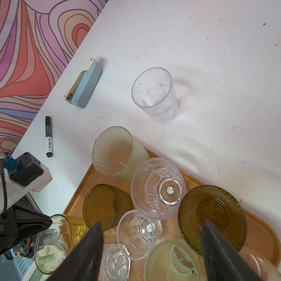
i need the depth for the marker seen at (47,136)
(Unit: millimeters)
Roughly 519 millimeters from the viewpoint.

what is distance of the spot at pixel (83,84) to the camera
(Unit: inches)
Looks like 19.1 inches.

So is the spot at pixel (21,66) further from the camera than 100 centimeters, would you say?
no

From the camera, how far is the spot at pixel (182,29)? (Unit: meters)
I'd say 0.422 meters.

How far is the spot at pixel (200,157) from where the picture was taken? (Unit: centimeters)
The spot at pixel (200,157) sits about 30.3 centimeters away.

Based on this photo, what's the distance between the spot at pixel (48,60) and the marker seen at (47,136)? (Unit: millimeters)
303 millimeters or so.

